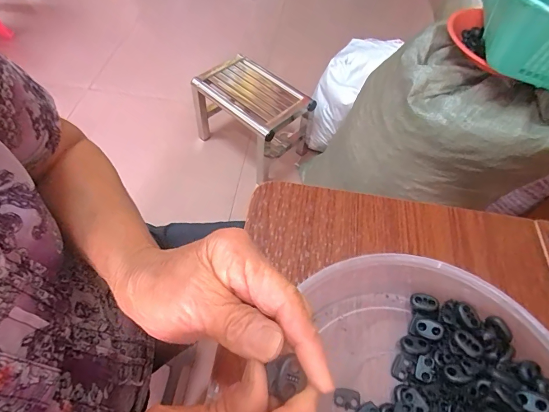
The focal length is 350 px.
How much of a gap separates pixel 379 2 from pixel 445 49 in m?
1.43

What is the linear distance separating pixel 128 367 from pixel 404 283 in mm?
253

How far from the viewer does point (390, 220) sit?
34.0 cm

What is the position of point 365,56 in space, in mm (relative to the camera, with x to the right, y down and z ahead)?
(242, -398, 932)

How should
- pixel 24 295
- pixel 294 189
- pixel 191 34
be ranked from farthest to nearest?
pixel 191 34 → pixel 294 189 → pixel 24 295

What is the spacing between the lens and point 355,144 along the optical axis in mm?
669

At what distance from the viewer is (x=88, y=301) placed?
0.30 m

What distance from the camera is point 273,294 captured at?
0.568 ft

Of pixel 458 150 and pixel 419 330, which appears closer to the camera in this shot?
pixel 419 330

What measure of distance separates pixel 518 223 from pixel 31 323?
0.41 metres

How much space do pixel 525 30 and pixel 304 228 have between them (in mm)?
393

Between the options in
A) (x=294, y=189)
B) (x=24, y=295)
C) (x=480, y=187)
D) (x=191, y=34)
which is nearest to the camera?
(x=24, y=295)

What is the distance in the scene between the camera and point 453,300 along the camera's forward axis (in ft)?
0.92

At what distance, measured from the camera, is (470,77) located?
0.53m

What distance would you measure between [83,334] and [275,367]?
19.3cm

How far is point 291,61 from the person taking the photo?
1.73 m

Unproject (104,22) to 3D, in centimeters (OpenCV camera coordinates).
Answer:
(-80.4, -86.6, 165.3)

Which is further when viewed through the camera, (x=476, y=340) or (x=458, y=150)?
(x=458, y=150)

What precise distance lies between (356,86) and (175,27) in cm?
123.2

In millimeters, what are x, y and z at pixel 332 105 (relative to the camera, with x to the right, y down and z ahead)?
(154, -266, 922)

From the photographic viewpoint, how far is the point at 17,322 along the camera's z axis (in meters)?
0.21

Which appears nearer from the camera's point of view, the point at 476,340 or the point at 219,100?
the point at 476,340

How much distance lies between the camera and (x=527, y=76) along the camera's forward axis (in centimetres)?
43.9
